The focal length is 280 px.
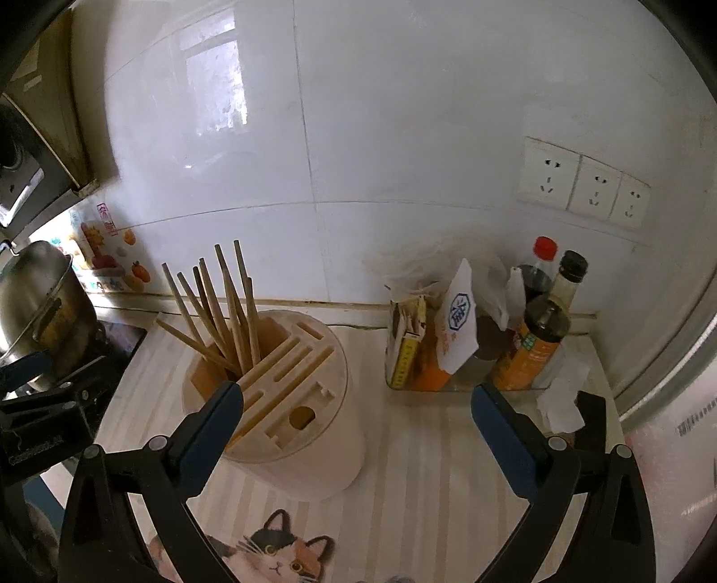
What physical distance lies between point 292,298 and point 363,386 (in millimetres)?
196

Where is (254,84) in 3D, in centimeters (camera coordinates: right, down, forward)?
(-11.9, -25.6, 23.1)

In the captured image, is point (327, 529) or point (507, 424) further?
point (327, 529)

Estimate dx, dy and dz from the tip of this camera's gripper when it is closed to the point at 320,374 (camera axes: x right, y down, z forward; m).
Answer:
(-0.028, 0.015, 0.070)

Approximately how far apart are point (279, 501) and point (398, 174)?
43.8cm

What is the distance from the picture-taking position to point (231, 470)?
309 millimetres

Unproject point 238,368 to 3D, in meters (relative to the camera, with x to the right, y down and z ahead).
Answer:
(-0.104, 0.057, 0.225)

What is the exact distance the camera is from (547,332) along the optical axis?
25.8cm

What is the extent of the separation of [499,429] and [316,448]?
13.4 centimetres

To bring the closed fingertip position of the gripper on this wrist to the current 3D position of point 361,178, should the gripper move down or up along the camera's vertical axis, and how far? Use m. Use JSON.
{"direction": "up", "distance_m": 0.190}

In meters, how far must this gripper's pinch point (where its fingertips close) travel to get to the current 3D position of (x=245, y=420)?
0.102

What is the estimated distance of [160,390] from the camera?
39.8 cm

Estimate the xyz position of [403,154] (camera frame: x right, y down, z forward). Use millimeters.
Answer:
(54, -174, 287)

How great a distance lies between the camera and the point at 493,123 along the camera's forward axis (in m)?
0.237

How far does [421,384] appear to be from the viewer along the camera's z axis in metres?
0.347

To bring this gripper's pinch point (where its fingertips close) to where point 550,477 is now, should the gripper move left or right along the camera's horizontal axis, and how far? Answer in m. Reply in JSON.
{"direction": "right", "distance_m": 0.052}

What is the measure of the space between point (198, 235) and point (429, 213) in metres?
0.363

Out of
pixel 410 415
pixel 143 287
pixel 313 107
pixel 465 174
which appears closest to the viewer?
pixel 313 107

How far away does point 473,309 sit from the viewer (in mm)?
268

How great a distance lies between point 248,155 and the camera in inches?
11.82

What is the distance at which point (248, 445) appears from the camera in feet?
0.521

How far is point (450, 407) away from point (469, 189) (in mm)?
301

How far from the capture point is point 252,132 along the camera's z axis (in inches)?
10.89

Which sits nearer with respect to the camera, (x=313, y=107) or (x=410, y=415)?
(x=313, y=107)

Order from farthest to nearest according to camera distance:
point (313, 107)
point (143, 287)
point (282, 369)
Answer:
point (143, 287)
point (313, 107)
point (282, 369)

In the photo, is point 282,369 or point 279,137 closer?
point 282,369

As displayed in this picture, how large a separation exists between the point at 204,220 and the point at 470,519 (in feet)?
1.874
